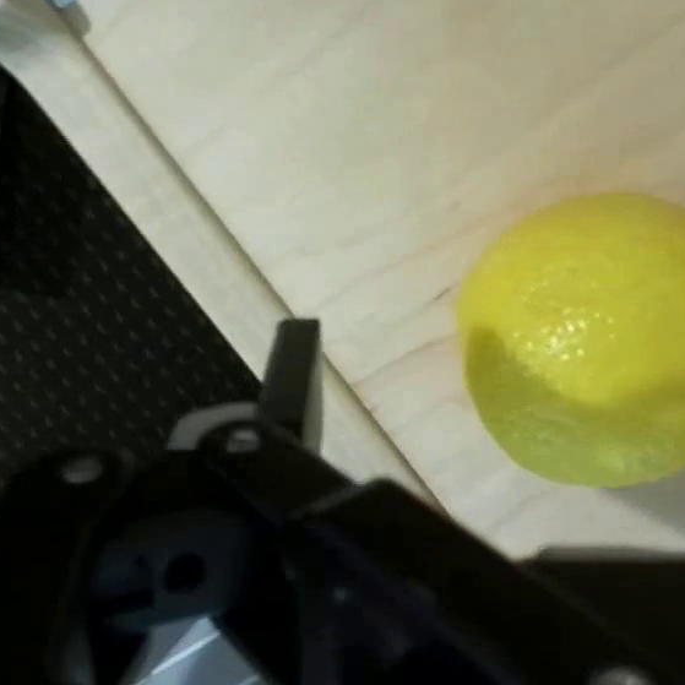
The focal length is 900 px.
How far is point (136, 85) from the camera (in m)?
0.230
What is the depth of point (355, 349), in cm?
25.2
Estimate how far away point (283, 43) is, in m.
0.227
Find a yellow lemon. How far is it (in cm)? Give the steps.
Location: (613, 303)
Opposite edges: (596, 195), (637, 482)
Apparent size = sqrt((637 - 596)^2 + (482 - 195)^2) = 290 px
Actual size ≈ 6.9 cm
Depth = focal length * actual size / apparent size = 900 * 6.9 / 290 = 21.4 cm
